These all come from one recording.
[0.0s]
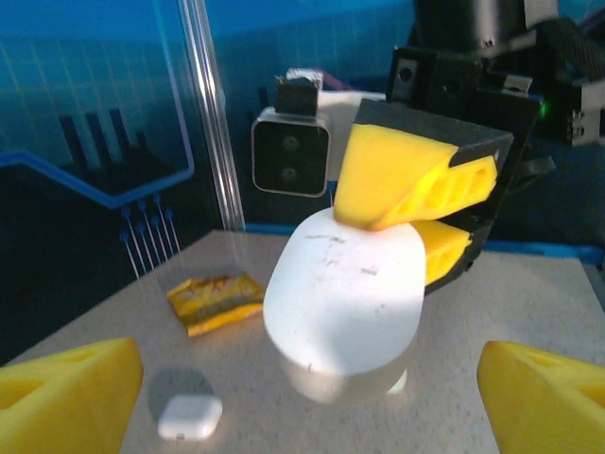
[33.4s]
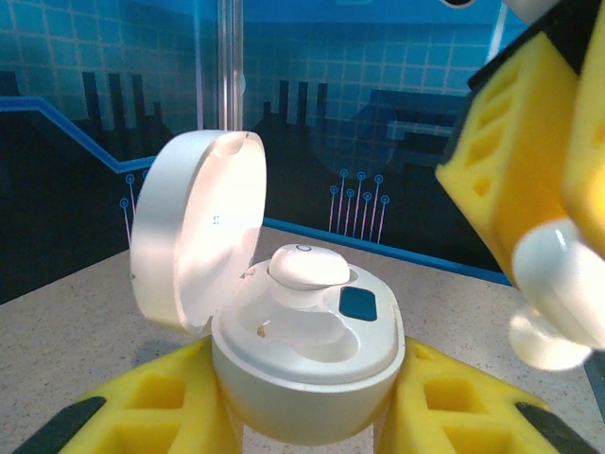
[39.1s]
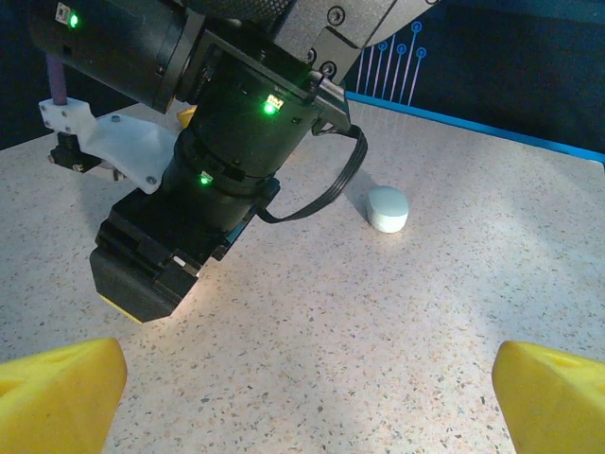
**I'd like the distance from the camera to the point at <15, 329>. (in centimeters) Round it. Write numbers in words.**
Twenty-seven centimetres.

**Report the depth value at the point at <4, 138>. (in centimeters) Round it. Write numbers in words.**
Forty-eight centimetres.

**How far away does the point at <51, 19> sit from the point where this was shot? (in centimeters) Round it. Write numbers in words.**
Fourteen centimetres.

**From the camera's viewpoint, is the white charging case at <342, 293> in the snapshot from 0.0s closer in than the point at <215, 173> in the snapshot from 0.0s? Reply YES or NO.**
YES.

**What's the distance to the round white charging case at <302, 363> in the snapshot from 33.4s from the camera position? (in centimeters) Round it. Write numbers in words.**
Six centimetres.

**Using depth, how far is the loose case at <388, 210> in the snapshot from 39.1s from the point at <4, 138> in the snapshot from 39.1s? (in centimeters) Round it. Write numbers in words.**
Fifty centimetres.

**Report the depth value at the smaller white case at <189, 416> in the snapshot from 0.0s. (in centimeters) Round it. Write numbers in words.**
Thirty-five centimetres.

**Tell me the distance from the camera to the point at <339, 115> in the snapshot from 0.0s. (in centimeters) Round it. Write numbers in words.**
Nineteen centimetres.

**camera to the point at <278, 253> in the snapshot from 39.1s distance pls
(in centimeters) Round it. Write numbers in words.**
Thirty-five centimetres.

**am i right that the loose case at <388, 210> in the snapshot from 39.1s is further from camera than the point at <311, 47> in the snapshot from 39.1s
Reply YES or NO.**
YES.

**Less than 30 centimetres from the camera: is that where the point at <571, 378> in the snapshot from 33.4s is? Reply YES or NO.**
NO.

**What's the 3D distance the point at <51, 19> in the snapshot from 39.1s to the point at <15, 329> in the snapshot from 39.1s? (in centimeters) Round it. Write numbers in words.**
Twenty-three centimetres.

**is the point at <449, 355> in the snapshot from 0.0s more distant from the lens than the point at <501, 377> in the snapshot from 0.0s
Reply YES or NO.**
YES.

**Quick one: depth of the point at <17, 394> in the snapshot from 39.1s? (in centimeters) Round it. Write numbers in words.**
Six centimetres.

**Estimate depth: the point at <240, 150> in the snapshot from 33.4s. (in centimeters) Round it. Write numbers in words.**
Nine centimetres.

